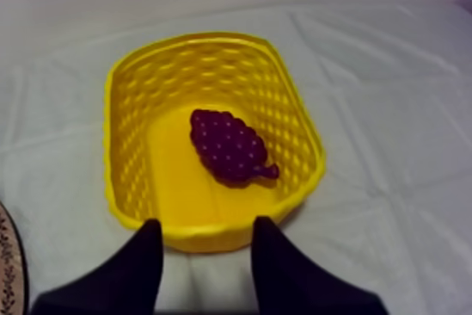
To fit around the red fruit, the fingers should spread 6.1 centimeters.
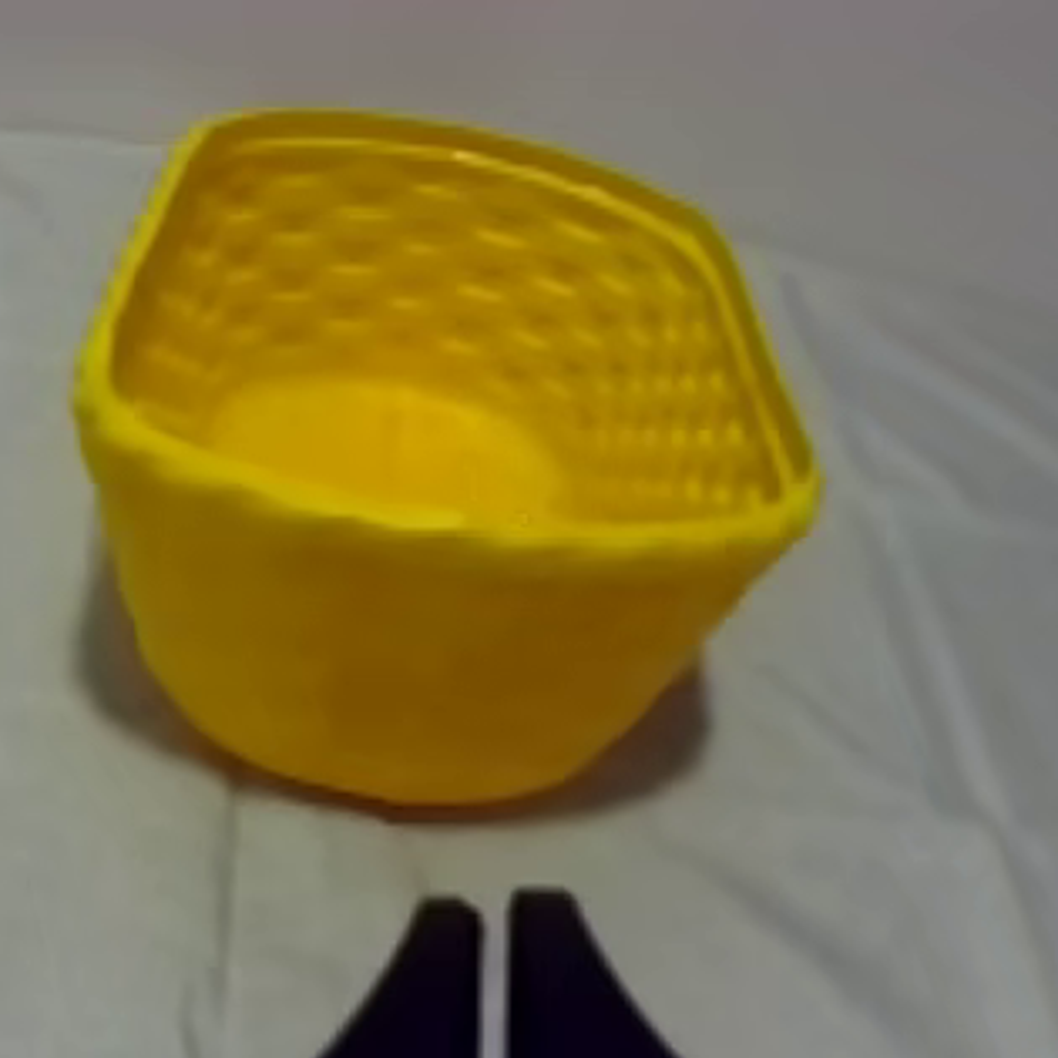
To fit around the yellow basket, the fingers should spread 16.2 centimeters.
